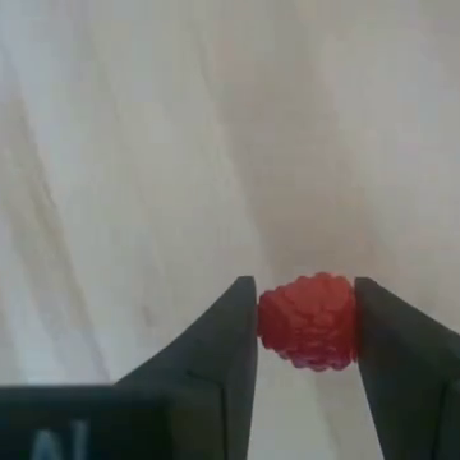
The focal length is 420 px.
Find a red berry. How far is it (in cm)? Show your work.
Position in the image: (308, 321)
Edges: (307, 276), (307, 367)
Size in the image = 367 - 276 = 91 px
True size ≈ 2.0 cm
Distance from the camera = focal length * true size / size in the image = 420 * 2.0 / 91 = 9.2 cm
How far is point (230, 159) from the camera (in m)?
0.181
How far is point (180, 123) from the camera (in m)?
0.187
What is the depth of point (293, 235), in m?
0.176
